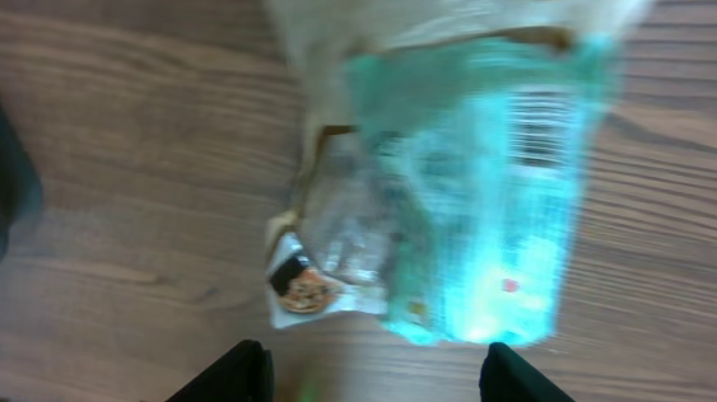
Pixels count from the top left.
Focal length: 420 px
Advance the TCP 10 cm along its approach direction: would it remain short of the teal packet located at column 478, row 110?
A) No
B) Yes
A) No

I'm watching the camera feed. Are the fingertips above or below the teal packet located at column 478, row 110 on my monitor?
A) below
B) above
A) below

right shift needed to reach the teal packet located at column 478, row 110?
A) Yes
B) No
A) Yes

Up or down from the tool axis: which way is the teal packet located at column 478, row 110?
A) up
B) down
A) up

